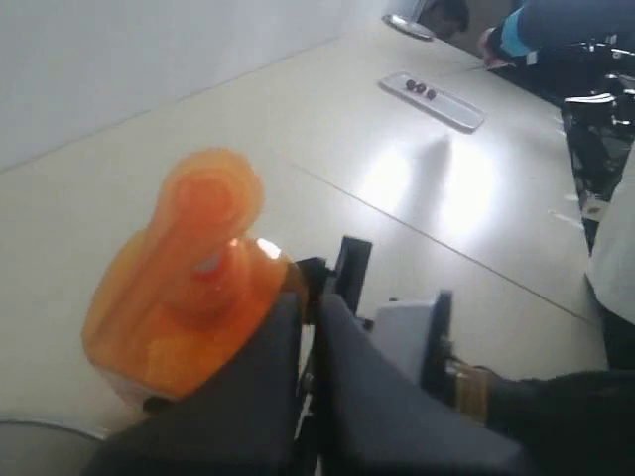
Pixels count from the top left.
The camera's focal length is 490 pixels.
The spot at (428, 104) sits 111 cm from the camera.
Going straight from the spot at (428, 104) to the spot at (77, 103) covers 79 cm.
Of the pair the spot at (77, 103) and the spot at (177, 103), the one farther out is the spot at (177, 103).
